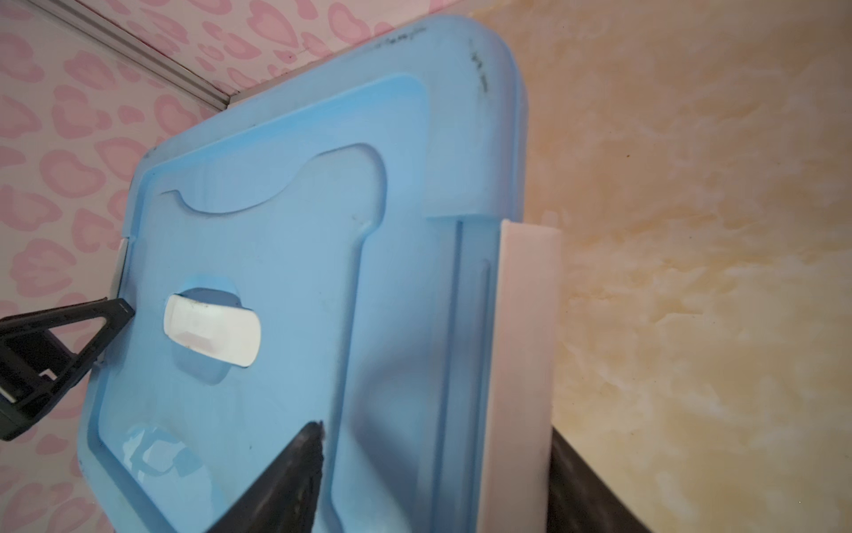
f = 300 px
What's the planar correction from the current tool axis to the blue lid at (326,204)? I need it in centimetres.
Move the gripper 3.7 cm left and 5.5 cm up.
how far forward along the approach axis is the blue lid at (326,204) relative to the finger tips
I need it in centimetres.
About 5.7 cm, forward only.
